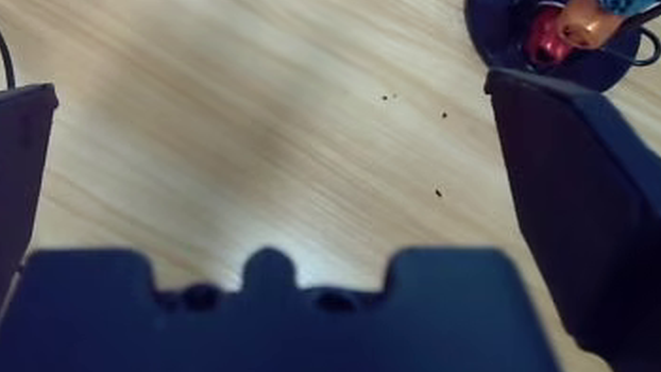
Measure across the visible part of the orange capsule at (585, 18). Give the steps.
Physical span ~ 2.7 cm
Endpoints: (569, 2), (607, 41)
Span in pixels = sqrt((607 - 569)**2 + (41 - 2)**2) = 54 px
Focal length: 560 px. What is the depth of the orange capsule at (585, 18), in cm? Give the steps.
Distance from the camera = focal length * physical span / span in pixels = 560 * 2.7 / 54 = 28.0 cm
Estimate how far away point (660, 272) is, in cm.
7.5
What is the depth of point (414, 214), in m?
0.317
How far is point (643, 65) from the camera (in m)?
0.341
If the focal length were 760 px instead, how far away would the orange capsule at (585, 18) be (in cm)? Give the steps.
Distance from the camera = focal length * physical span / span in pixels = 760 * 2.7 / 54 = 38.0 cm
